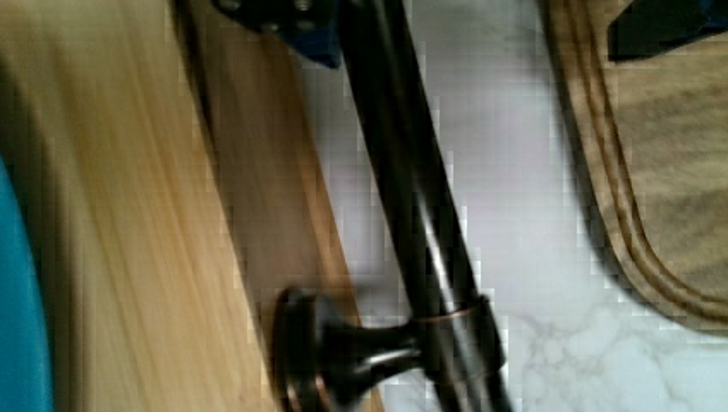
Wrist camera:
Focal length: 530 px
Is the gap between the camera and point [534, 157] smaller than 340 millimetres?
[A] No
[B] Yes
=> B
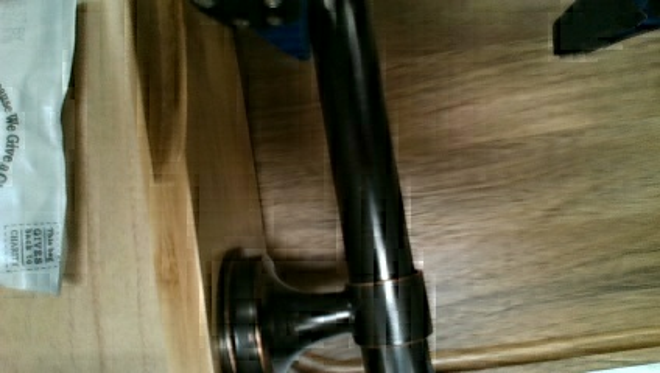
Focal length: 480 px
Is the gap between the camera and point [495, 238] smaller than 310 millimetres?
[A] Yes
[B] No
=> A
